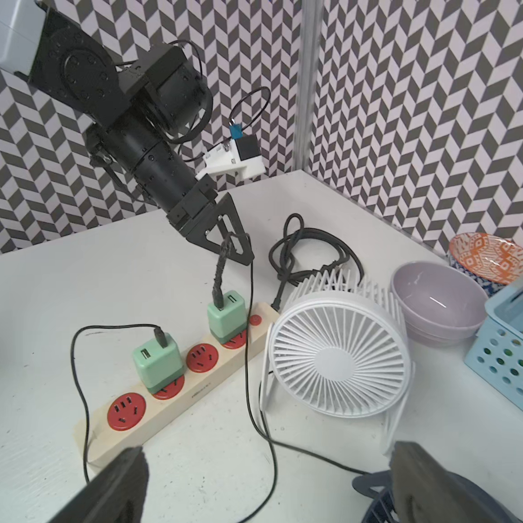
For alignment with the dark blue fan @ (381, 509), the direction of travel is right.
Counting only the direction the gripper points, the dark blue fan @ (381, 509) is ahead of the jaw tips by 7.1cm.
Out of the white desk fan @ (339, 355) and the cream power strip, the TCP is closer to the white desk fan.
